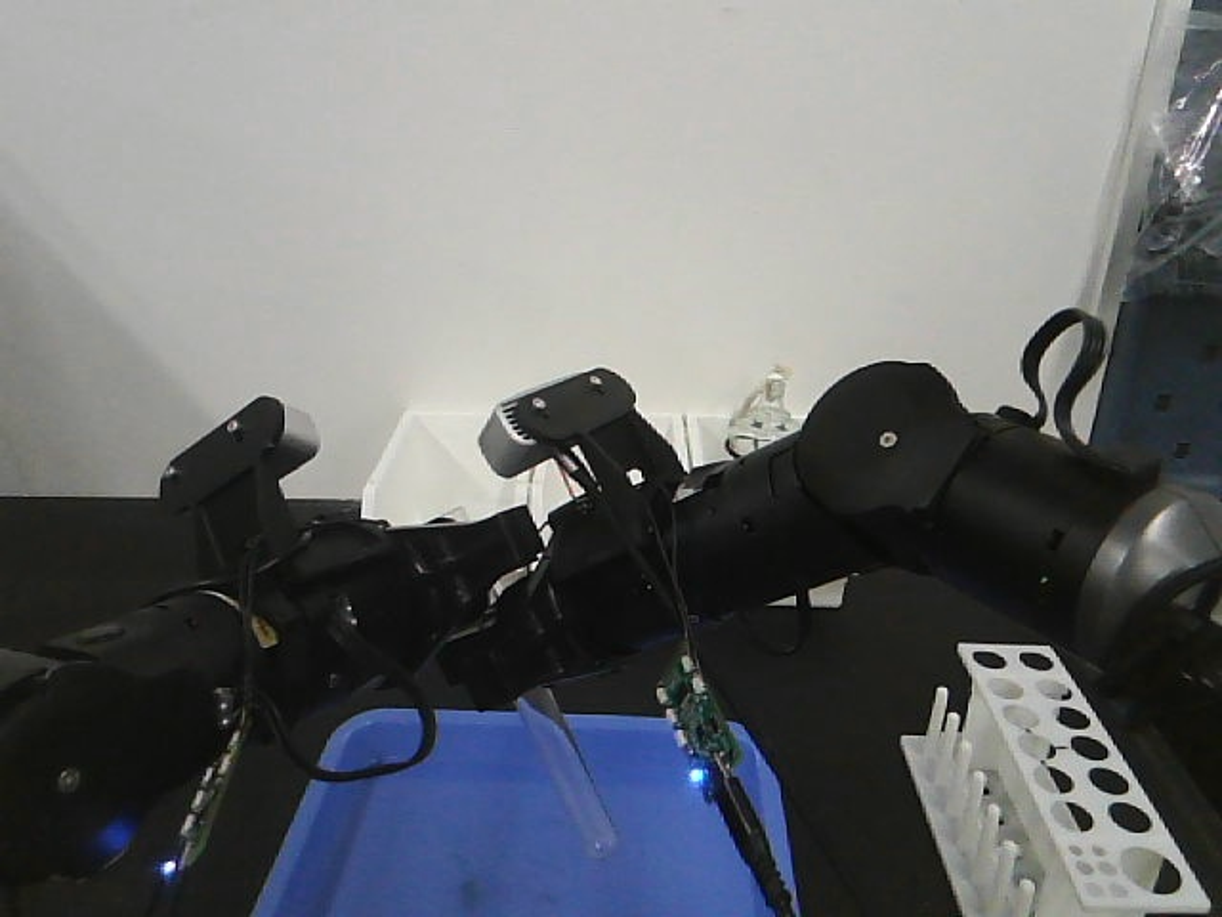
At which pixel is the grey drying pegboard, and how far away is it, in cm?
(1165, 327), 96.8 cm
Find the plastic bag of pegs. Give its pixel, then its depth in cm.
(1177, 256), 87.1 cm
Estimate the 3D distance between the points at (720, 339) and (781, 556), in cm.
70.0
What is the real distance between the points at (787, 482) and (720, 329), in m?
0.696
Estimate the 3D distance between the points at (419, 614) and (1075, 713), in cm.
49.8
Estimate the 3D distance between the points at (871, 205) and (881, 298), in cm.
9.7
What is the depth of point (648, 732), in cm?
71.6
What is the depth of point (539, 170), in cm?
94.7
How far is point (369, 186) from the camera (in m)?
0.958
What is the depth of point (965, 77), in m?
0.912
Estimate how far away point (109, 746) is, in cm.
25.5
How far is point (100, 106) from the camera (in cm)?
92.5
